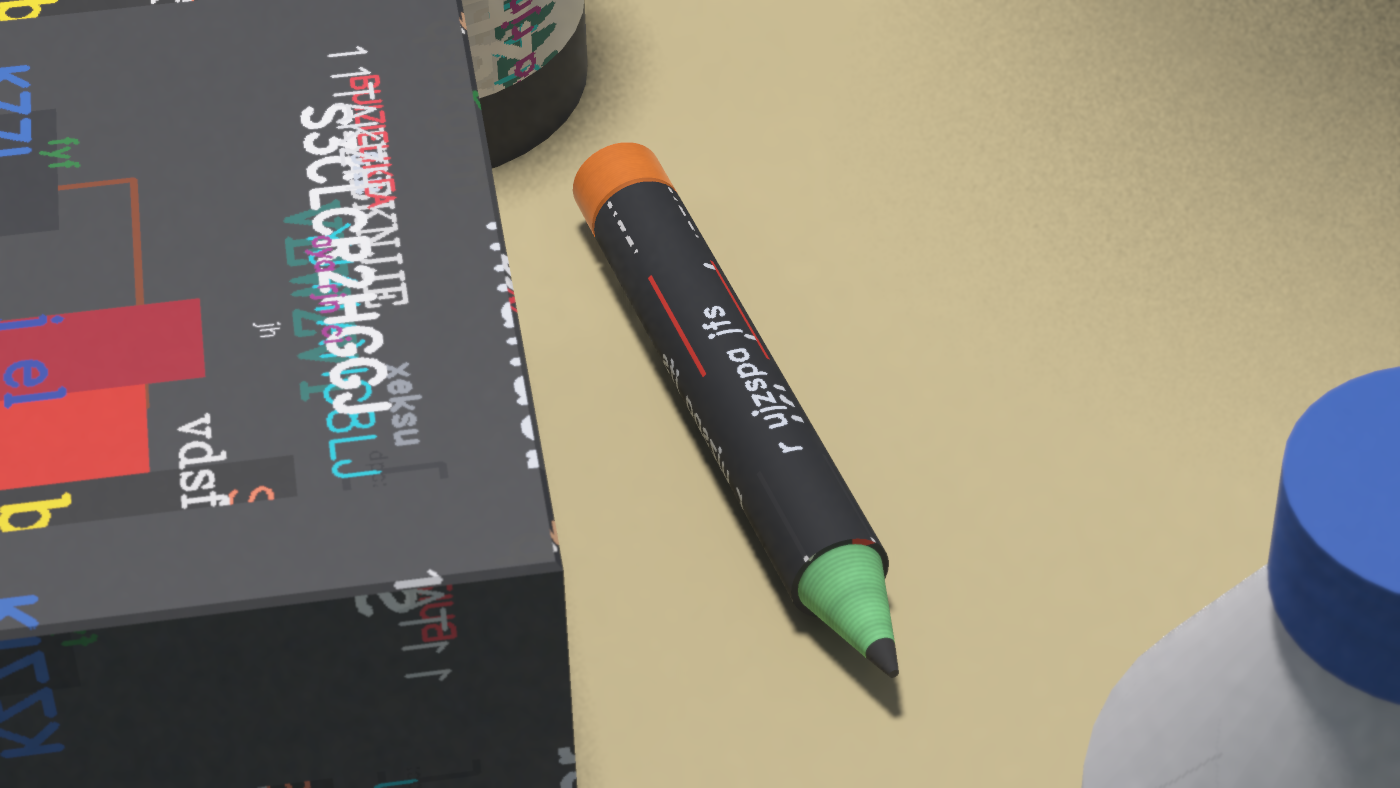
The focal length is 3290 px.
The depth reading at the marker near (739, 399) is 47.5 cm.
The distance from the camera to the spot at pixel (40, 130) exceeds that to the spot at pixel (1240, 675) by 12.4 cm.
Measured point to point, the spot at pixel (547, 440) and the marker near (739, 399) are 3.3 cm apart.
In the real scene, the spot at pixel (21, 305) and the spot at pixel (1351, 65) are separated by 25.3 cm, point to point.
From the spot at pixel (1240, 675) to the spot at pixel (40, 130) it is 19.1 cm.
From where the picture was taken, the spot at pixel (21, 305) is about 39.5 cm away.
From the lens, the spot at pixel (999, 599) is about 46.5 cm away.
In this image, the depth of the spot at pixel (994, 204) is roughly 52.9 cm.
